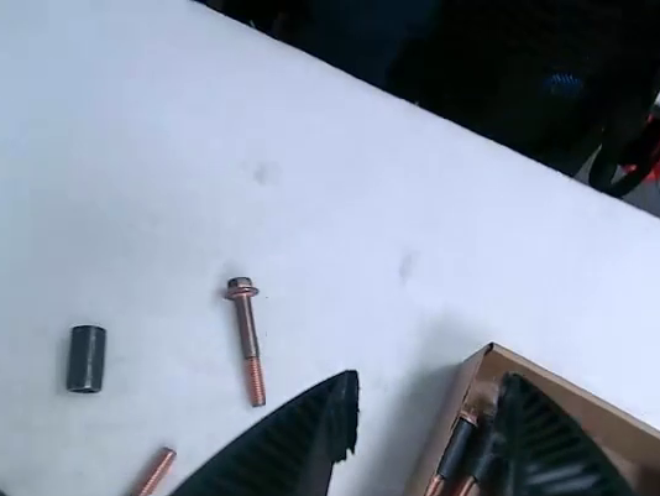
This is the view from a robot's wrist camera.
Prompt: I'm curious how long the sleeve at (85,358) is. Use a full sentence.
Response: In real life, the sleeve at (85,358) is about 3.5 centimeters long.

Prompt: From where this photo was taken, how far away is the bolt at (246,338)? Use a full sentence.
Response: From where the picture was taken, the bolt at (246,338) is about 31.4 centimeters away.

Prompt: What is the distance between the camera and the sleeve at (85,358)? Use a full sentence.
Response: Along the camera's viewing axis, the sleeve at (85,358) is 28.8 centimeters out.

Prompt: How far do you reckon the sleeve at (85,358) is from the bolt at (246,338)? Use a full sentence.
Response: A string stretched from the sleeve at (85,358) to the bolt at (246,338) would measure 8.0 centimeters.

